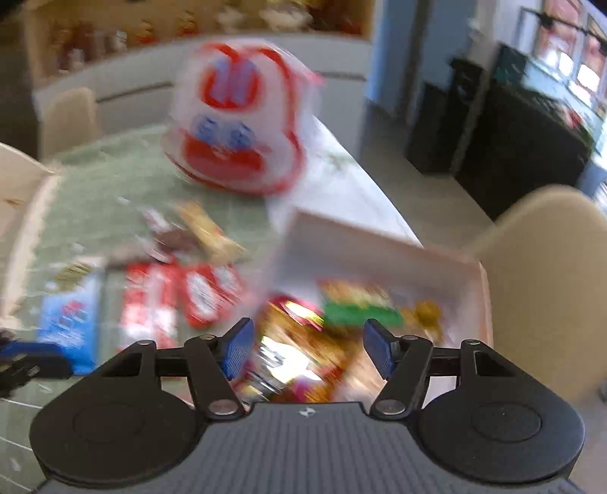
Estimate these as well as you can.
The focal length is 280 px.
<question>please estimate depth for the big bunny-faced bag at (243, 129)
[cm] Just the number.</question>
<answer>30.6</answer>
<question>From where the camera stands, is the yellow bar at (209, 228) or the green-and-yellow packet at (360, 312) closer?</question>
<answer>green-and-yellow packet</answer>
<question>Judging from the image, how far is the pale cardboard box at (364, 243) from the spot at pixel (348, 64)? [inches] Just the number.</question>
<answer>47.4</answer>
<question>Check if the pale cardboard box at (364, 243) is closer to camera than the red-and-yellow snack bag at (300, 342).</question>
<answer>no</answer>
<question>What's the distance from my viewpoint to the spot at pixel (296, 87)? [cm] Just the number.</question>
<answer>27.9</answer>
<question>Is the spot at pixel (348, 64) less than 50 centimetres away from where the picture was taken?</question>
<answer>no</answer>
